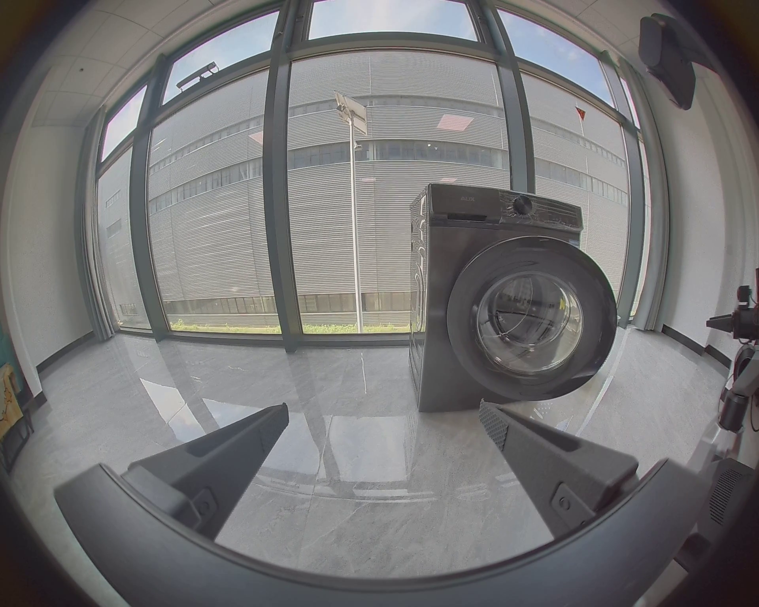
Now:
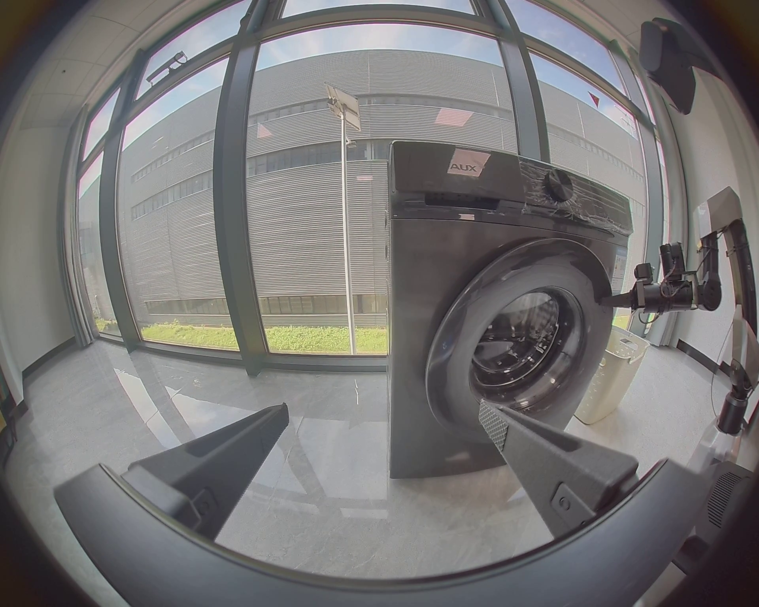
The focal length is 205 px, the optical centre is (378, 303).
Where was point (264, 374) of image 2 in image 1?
[301, 351]
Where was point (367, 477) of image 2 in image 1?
[401, 415]
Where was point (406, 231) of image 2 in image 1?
[437, 233]
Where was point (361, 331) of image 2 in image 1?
[384, 312]
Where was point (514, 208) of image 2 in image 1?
[494, 220]
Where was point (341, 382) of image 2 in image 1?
[368, 354]
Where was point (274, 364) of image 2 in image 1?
[309, 342]
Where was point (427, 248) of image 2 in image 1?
[448, 242]
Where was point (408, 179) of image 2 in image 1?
[439, 205]
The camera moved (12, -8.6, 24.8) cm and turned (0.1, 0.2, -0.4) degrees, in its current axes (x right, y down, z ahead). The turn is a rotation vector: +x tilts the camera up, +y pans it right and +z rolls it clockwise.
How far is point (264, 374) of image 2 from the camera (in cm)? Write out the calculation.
Same point in image 1: (301, 351)
Lens distortion: too large to triangulate
Depth by eye ≈ 101.8 cm
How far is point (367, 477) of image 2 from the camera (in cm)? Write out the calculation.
Same point in image 1: (401, 415)
Lens distortion: too large to triangulate
Depth by eye ≈ 51.9 cm
